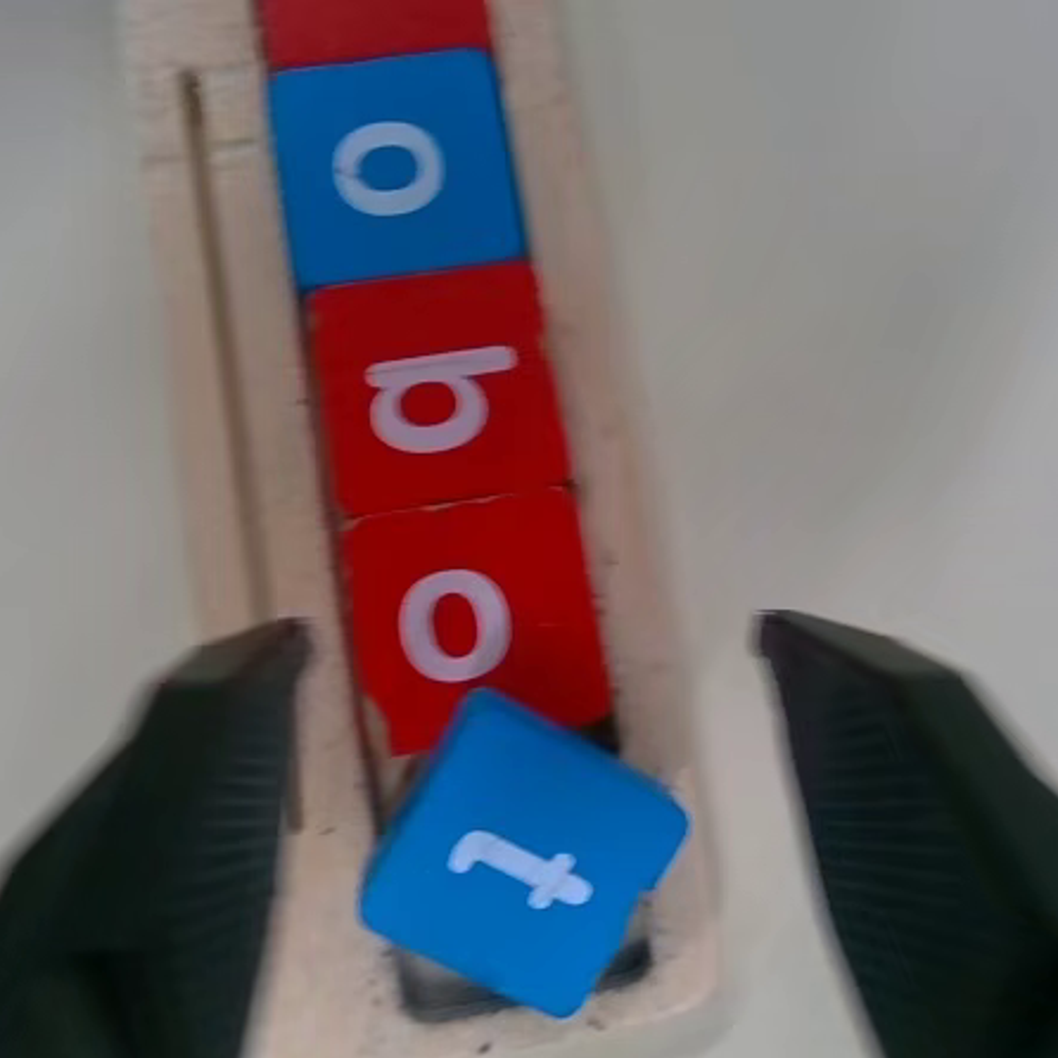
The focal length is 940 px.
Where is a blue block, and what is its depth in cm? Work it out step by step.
Position in the image: (513, 867)
Endpoints: (456, 970), (588, 745)
Size in pixels = √((588 − 456)² + (970 − 745)²) = 261 px
Actual size ≈ 2.9 cm
Depth = focal length × actual size / size in pixels = 940 × 2.9 / 261 = 10.4 cm
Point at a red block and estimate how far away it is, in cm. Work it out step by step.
Position in the image: (470, 598)
Endpoints: (354, 641), (591, 604)
Size in pixels = √((591 − 354)² + (641 − 604)²) = 240 px
Actual size ≈ 3.0 cm
Depth = focal length × actual size / size in pixels = 940 × 3.0 / 240 = 11.8 cm
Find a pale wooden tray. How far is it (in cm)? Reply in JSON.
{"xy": [259, 539], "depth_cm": 12.3}
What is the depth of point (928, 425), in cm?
13.7
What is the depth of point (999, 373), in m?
0.139
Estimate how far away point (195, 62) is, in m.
0.128
